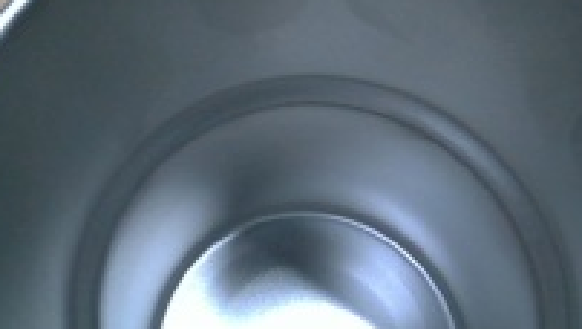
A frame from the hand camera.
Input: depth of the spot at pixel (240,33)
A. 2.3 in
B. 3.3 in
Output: B
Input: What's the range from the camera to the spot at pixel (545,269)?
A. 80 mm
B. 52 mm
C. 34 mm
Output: A
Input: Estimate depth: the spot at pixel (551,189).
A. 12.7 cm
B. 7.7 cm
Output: B
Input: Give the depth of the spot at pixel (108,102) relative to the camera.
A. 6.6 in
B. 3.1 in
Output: B
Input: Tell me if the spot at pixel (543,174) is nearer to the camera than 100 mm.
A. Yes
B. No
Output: A
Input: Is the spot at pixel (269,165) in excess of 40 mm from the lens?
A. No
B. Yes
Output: B
